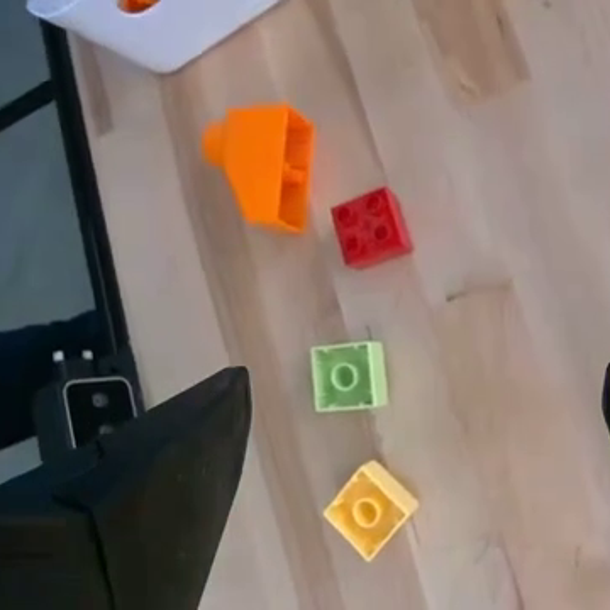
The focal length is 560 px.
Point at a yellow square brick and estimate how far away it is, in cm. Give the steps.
Location: (375, 505)
Opposite edges: (344, 536), (395, 482)
Apparent span = √((395 - 344)² + (536 - 482)²) = 74 px
True span ≈ 3.5 cm
Distance from the camera = focal length × true span / apparent span = 560 × 3.5 / 74 = 26.5 cm
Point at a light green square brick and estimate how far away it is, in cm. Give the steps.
Location: (348, 365)
Opposite edges: (347, 345), (352, 409)
Apparent span = √((352 - 347)² + (409 - 345)²) = 64 px
True span ≈ 3.1 cm
Distance from the camera = focal length × true span / apparent span = 560 × 3.1 / 64 = 27.1 cm
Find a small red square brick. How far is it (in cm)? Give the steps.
Location: (370, 226)
Opposite edges: (359, 197), (381, 261)
Apparent span = √((381 - 359)² + (261 - 197)²) = 68 px
True span ≈ 3.4 cm
Distance from the camera = focal length × true span / apparent span = 560 × 3.4 / 68 = 28.0 cm
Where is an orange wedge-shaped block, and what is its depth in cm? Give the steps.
Location: (258, 143)
Opposite edges: (250, 220), (261, 107)
Apparent span = √((261 - 250)² + (220 - 107)²) = 114 px
True span ≈ 6.0 cm
Distance from the camera = focal length × true span / apparent span = 560 × 6.0 / 114 = 29.5 cm
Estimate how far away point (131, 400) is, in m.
0.320
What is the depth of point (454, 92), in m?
0.288
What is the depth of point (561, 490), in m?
0.254
